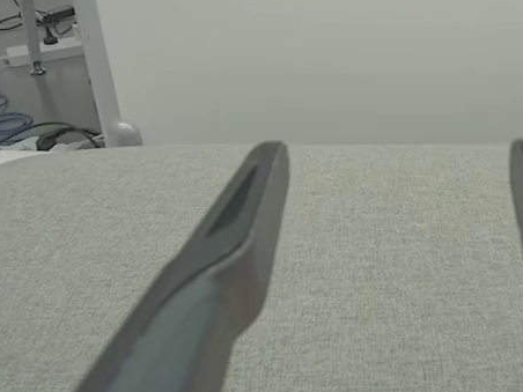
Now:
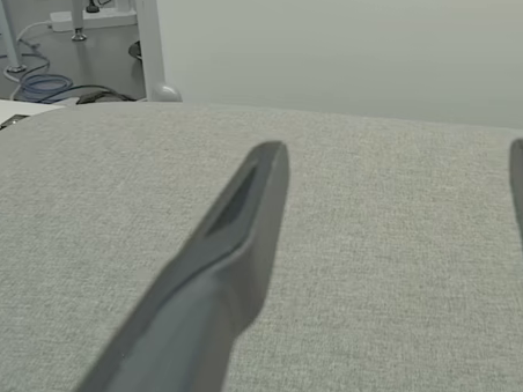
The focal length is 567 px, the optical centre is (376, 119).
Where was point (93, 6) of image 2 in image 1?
[50, 37]
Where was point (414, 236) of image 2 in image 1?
[385, 288]
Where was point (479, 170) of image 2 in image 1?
[452, 201]
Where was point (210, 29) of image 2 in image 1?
[162, 60]
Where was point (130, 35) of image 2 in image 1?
[90, 64]
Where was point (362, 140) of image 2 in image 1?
[326, 176]
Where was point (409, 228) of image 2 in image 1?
[378, 279]
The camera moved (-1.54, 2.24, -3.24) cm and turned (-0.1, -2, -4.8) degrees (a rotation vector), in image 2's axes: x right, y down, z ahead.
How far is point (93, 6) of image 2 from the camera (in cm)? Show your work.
In image 1: (50, 37)
Lens distortion: small
Without the rotation = (50, 37) rotated by (0.1, 2, 4.8) degrees = (84, 12)
Shift in x = 84 − 93 = -9 px, too small to triangulate
Depth by eye ≈ 167.7 cm
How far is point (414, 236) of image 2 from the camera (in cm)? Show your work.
In image 1: (385, 288)
Lens distortion: small
Without the rotation = (385, 288) rotated by (0.1, 2, 4.8) degrees = (391, 288)
Shift in y = 288 − 236 = 52 px
Pixels from centre = 288 − 119 = 169 px
Depth = (focal length × move down − pixels from centre × move ahead) ÷ shift = (567 × 2.24 − 169 × (-3.24)) ÷ 52 = (1270.08 − (-547.56)) ÷ 52 = 1817.64 ÷ 52 = 35.0 cm
